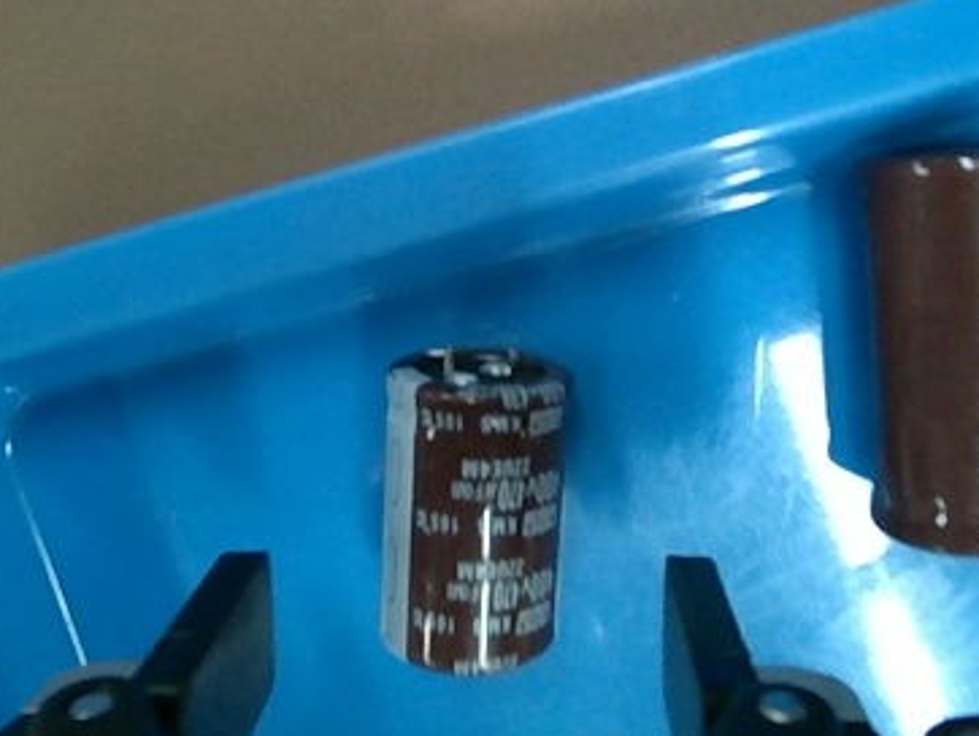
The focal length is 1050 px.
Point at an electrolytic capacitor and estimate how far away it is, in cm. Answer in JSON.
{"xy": [477, 512], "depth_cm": 15.6}
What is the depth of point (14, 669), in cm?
18.4
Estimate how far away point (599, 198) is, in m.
0.154
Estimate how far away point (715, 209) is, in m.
0.179
